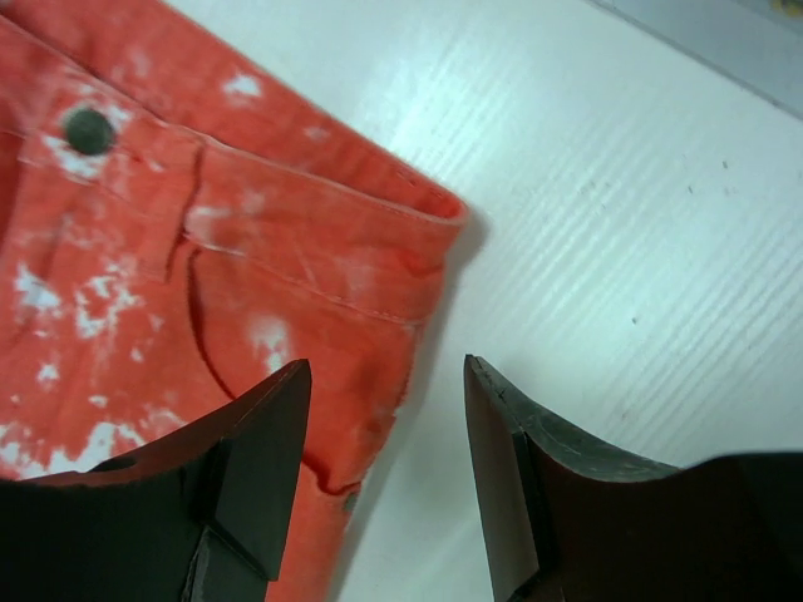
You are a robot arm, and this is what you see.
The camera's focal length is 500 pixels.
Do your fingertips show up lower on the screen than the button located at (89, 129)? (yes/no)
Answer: Yes.
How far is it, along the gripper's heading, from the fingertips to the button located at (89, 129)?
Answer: 0.105m more.
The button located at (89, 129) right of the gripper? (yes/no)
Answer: no
